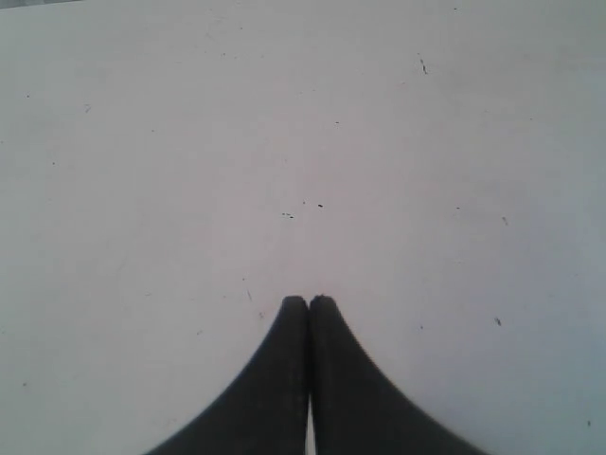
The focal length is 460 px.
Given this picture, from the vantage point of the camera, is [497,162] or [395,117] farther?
[395,117]

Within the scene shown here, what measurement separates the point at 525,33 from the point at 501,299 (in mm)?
333

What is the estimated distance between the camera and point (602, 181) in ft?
1.035

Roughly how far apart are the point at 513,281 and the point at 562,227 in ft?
0.181

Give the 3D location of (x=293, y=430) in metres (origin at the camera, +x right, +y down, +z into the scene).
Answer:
(-0.001, 0.031, 0.064)

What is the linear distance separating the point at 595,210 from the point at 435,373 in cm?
15.7

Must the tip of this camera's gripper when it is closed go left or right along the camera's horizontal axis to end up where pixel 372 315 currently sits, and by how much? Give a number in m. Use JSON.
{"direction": "right", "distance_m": 0.038}

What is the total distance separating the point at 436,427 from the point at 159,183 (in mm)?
322

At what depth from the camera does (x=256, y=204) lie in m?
0.331

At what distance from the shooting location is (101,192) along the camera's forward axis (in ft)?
1.170

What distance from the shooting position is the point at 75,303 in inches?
11.27

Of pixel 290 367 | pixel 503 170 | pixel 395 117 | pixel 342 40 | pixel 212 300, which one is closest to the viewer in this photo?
pixel 290 367

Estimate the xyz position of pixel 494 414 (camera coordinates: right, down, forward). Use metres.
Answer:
(0.090, 0.097, 0.219)

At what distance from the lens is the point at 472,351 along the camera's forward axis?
0.791 feet

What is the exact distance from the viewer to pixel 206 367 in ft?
0.817

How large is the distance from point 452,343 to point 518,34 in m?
0.365

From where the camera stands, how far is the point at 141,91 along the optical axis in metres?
0.462

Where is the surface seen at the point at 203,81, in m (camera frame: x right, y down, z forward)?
(-0.098, -0.124, 0.464)

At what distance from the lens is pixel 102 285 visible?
293mm

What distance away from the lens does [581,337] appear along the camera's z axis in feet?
0.790

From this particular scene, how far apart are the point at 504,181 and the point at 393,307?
0.433 ft

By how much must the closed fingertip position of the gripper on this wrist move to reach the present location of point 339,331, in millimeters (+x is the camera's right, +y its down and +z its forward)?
(6, -6, -23)

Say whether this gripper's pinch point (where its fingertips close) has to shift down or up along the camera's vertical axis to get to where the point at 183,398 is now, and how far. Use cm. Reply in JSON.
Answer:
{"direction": "down", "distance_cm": 6.6}

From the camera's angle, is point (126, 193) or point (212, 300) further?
point (126, 193)

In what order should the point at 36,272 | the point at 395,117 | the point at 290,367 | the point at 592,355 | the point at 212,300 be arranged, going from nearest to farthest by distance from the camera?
1. the point at 290,367
2. the point at 592,355
3. the point at 212,300
4. the point at 36,272
5. the point at 395,117

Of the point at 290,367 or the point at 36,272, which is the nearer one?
the point at 290,367

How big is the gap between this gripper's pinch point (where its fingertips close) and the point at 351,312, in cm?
14.8
